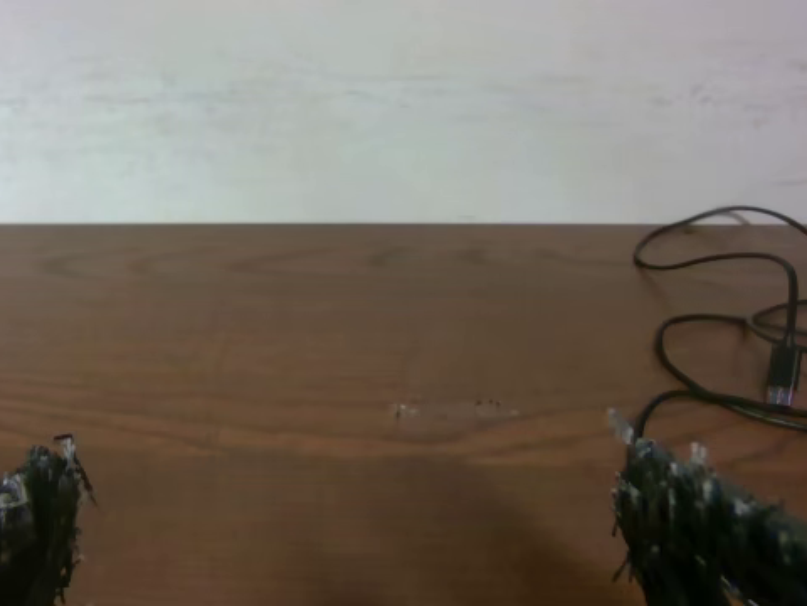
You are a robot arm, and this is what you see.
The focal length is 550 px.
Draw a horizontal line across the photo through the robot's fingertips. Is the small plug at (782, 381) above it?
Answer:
Yes.
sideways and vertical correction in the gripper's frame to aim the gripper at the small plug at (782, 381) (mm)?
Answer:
The gripper should go 302 millimeters right and 131 millimeters down.
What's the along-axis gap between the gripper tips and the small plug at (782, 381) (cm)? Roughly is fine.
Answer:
Estimated 24 centimeters.
